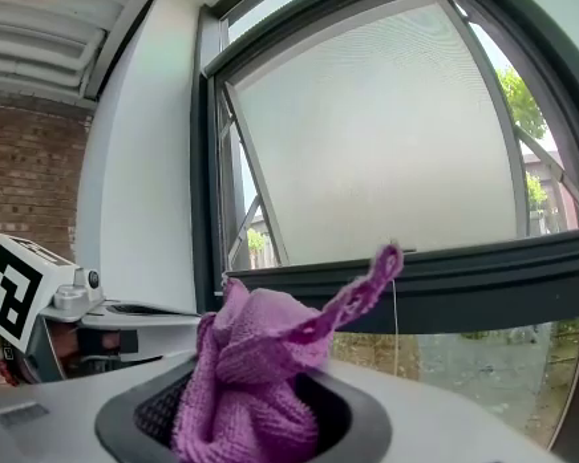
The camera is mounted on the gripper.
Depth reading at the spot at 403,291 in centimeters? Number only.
28.3
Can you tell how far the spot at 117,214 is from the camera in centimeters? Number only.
33.5
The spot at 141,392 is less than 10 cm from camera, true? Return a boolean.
true
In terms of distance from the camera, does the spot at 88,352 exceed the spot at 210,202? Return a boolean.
false
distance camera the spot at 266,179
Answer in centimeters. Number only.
66.7
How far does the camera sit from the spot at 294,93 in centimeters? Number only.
58.7
